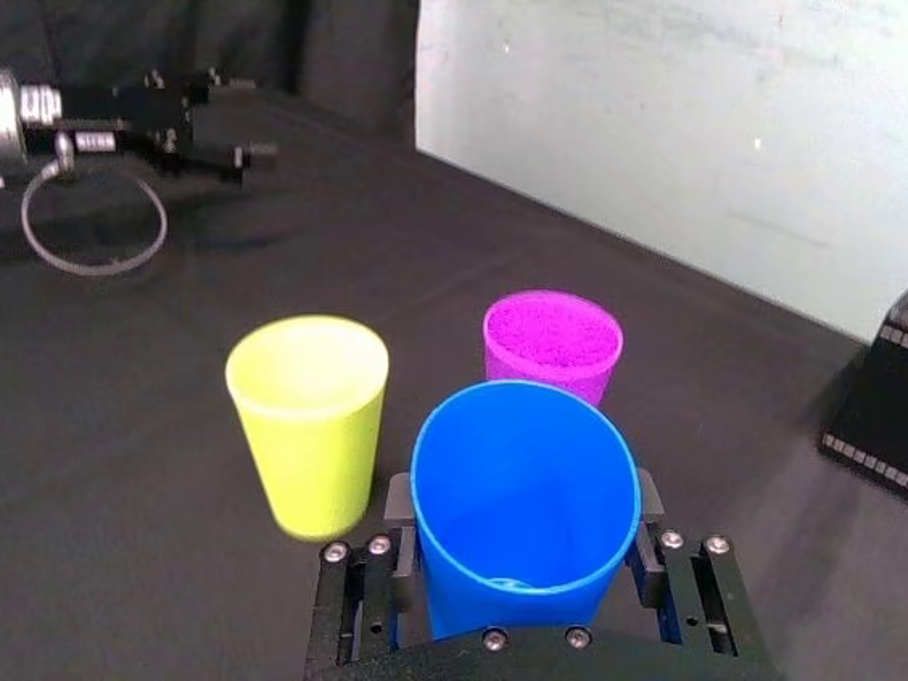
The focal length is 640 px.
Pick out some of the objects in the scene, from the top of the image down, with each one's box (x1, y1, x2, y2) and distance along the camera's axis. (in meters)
- purple cup: [483, 290, 623, 406]; 0.327 m
- yellow cup: [225, 316, 388, 539]; 0.286 m

